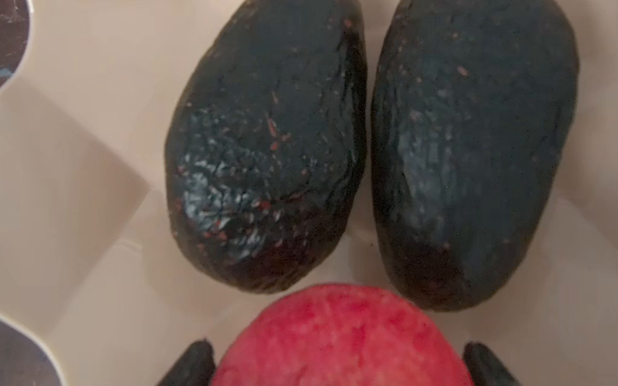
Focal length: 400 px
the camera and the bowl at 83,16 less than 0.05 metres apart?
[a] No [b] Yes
a
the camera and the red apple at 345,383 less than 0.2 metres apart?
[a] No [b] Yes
b
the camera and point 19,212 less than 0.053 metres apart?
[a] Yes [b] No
b
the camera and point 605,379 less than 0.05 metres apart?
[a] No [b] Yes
a
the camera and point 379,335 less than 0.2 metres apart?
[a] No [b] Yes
b
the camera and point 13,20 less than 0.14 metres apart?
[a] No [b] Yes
a
